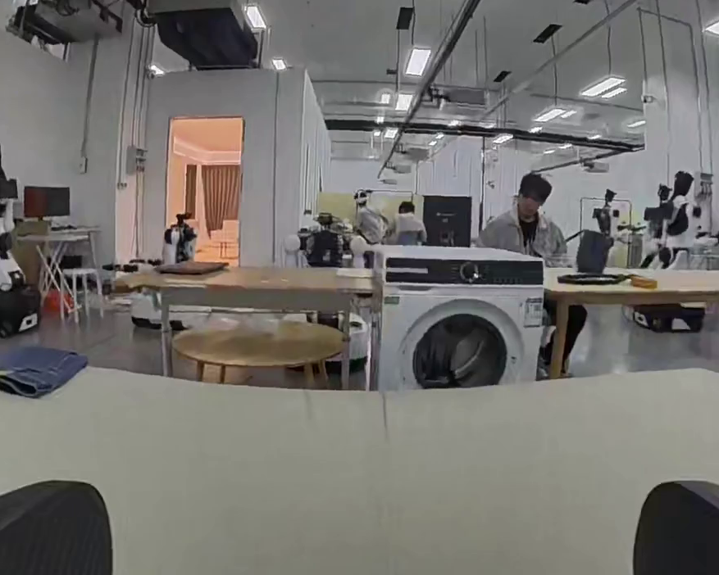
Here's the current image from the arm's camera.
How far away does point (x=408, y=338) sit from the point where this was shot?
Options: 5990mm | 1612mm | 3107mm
1612mm
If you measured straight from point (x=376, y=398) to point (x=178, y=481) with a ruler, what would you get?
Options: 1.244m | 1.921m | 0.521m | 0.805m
0.521m
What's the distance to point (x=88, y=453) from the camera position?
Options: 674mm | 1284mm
674mm
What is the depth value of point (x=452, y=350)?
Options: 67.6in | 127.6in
67.6in
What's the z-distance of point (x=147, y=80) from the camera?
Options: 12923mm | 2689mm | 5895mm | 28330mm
5895mm
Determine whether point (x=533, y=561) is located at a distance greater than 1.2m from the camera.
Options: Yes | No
No
